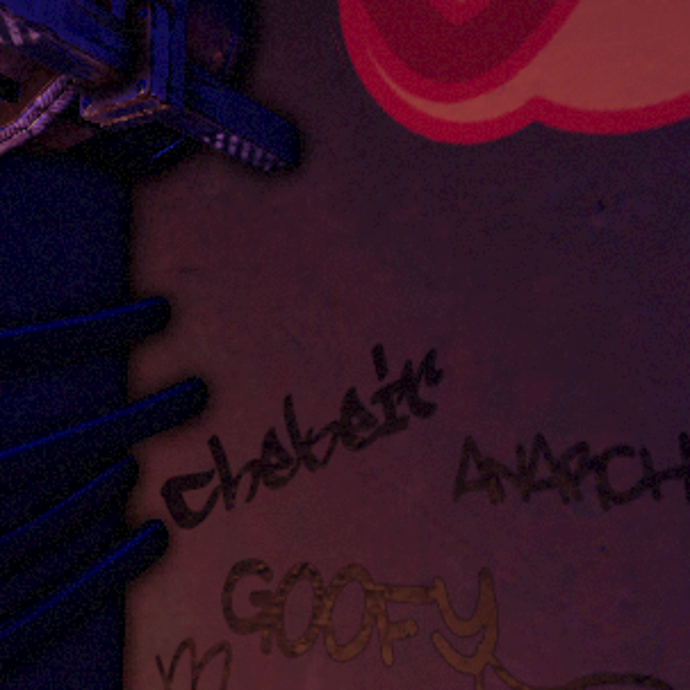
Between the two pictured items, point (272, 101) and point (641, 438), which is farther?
point (272, 101)

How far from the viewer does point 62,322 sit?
3.44m

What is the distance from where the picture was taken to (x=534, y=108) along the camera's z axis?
115 inches

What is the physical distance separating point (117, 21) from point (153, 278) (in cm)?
151

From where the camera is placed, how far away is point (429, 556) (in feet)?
9.77

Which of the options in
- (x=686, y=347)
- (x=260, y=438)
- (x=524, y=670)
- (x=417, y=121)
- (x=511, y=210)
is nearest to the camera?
(x=686, y=347)

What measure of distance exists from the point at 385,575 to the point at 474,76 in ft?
7.08

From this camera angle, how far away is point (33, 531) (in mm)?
3431

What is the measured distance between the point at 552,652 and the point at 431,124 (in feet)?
7.34

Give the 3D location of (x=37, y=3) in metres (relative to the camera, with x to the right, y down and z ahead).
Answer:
(-0.91, -1.05, 2.47)

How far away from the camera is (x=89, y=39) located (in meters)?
2.62

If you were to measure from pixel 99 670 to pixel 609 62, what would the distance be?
11.7 ft

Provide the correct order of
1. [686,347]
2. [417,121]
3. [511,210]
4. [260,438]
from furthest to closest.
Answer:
[260,438]
[417,121]
[511,210]
[686,347]

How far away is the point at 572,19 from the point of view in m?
2.87

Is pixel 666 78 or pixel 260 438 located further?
pixel 260 438

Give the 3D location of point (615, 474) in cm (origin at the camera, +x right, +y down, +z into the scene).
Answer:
(102, 49, 259)

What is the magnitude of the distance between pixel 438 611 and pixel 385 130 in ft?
6.86

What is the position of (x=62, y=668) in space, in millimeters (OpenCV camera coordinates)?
(-1229, 1466, 3557)

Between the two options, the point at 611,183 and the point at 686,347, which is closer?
the point at 686,347

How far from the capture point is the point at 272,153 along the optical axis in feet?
11.2

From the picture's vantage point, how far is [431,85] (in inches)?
126

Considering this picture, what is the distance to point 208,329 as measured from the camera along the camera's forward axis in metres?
3.76

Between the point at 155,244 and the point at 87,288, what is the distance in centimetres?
40
